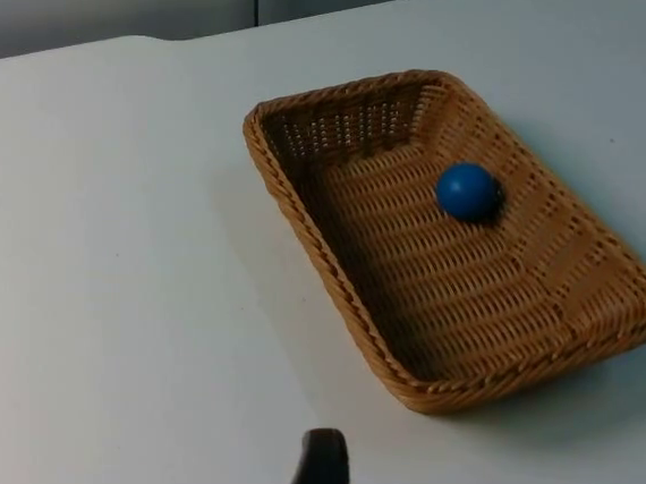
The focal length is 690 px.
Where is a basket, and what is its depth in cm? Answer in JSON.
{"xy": [447, 238], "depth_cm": 54.3}
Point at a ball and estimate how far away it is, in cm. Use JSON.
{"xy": [466, 192], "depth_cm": 53.1}
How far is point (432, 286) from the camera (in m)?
0.51
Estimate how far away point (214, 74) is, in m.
0.70
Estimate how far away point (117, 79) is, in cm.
69.5
